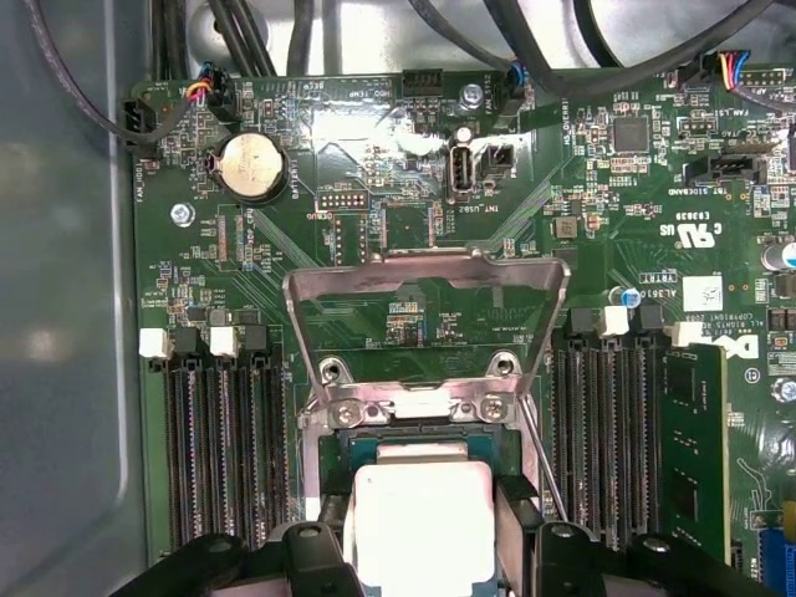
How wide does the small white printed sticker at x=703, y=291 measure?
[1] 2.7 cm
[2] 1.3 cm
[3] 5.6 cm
[2]
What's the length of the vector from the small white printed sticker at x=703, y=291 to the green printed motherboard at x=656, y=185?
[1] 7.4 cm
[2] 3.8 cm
[2]
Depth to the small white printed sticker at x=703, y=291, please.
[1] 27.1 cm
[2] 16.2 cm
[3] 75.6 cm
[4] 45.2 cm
[2]
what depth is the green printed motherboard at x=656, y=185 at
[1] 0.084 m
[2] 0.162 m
[2]
